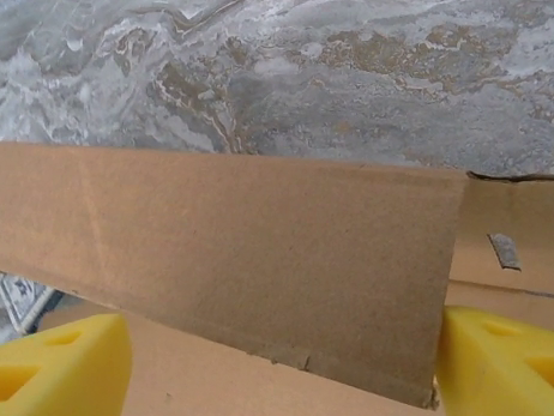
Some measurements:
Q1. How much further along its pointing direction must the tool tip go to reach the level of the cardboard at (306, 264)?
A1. 7 millimeters.

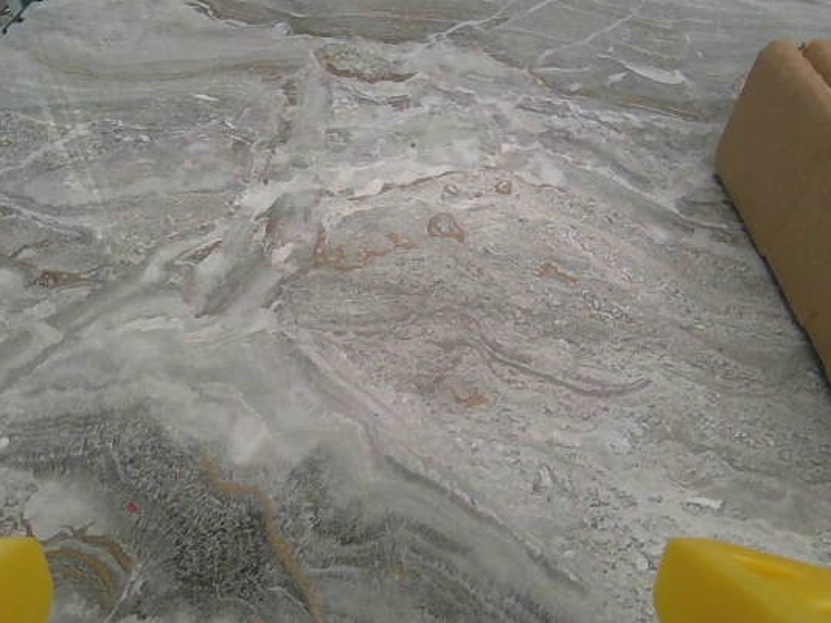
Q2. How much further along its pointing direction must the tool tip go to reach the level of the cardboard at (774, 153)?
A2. 145 millimeters.

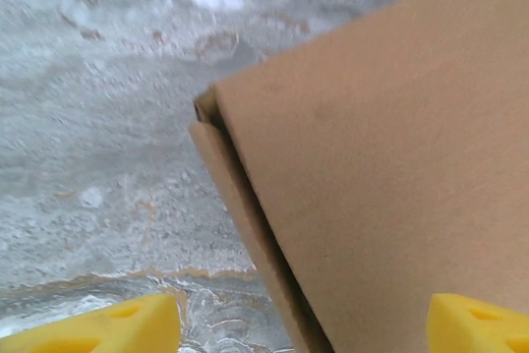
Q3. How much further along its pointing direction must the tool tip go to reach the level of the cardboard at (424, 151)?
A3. 53 millimeters.

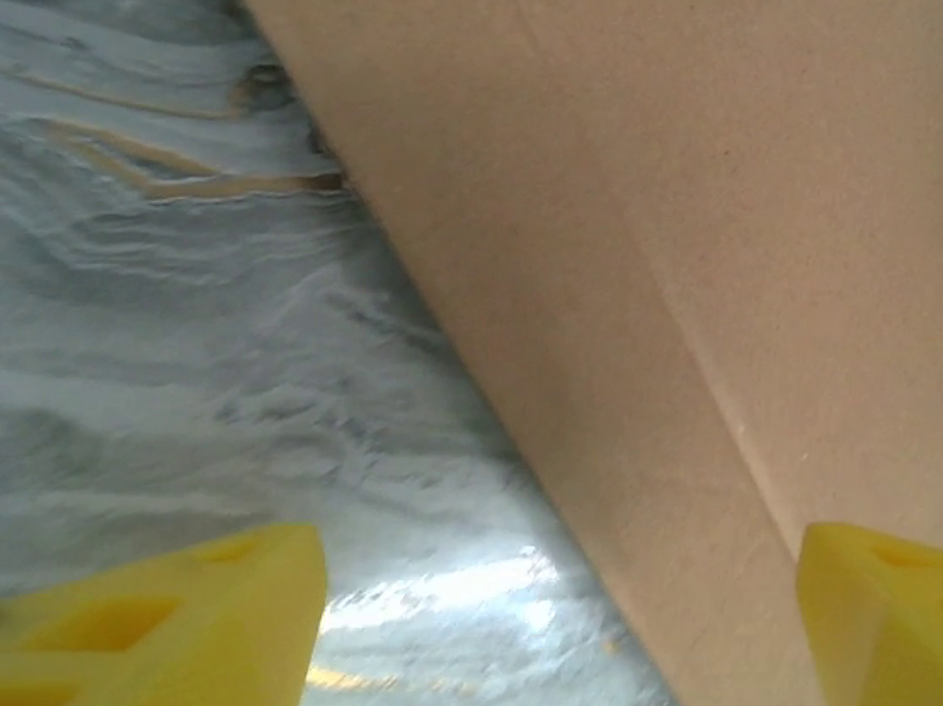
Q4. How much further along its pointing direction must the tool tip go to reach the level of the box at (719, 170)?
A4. 71 millimeters.

